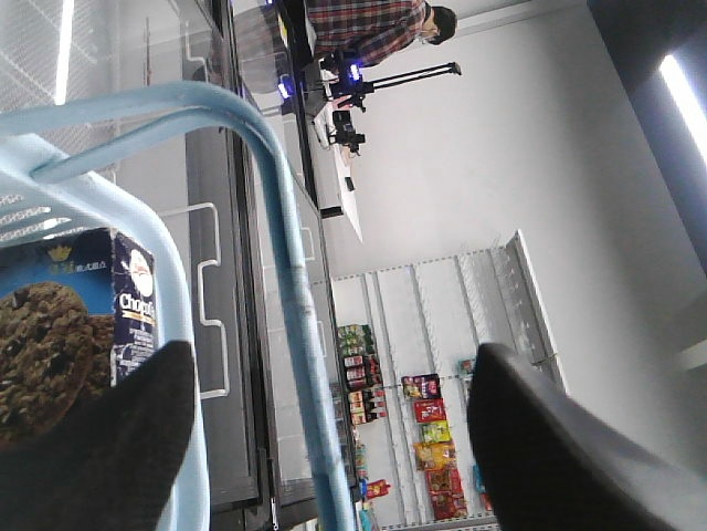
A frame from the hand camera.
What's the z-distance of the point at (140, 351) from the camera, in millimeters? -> 248 mm from the camera.
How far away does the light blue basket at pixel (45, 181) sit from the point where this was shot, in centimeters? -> It's about 23.3 cm away.
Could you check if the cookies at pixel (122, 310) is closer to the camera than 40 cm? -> Yes
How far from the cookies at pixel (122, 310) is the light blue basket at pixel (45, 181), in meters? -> That's roughly 0.063 m.
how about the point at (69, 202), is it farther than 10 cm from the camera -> Yes
